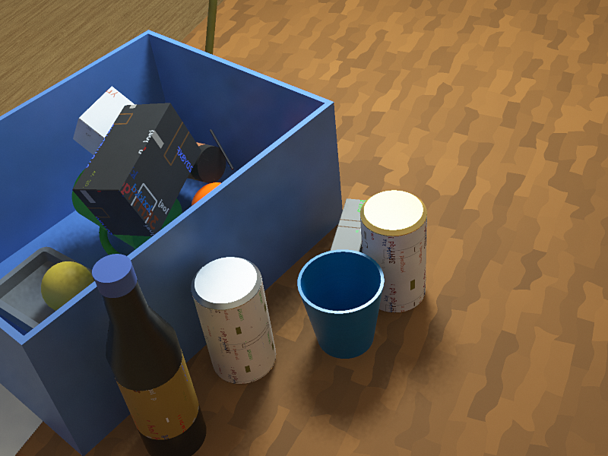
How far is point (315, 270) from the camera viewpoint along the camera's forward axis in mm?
777

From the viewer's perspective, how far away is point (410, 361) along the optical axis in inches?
30.49

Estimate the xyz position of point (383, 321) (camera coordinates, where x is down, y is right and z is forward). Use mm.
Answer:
(99, 84, 816)

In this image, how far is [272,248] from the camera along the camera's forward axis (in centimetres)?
83.9

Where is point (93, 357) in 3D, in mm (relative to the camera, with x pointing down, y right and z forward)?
(115, -187, 685)

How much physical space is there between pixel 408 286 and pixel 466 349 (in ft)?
0.281

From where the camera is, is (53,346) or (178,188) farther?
(178,188)

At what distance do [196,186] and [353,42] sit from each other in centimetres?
40.4

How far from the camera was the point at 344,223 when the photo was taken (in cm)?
82.3

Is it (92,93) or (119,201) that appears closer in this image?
(119,201)

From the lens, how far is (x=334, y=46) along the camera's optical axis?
123.4cm

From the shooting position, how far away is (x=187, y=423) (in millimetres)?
691

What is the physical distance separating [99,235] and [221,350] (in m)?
0.269

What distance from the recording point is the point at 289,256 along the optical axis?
87.3 cm

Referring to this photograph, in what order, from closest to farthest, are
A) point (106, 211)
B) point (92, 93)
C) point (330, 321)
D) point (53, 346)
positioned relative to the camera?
1. point (53, 346)
2. point (330, 321)
3. point (106, 211)
4. point (92, 93)

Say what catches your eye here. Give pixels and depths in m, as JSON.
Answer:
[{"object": "can", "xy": [235, 319], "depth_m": 0.702}, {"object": "ball", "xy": [64, 283], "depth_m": 0.820}, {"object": "box", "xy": [138, 169], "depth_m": 0.761}, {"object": "bottle", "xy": [148, 364], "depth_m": 0.621}]

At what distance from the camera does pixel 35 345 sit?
62.5 cm

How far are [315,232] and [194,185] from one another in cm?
20.0
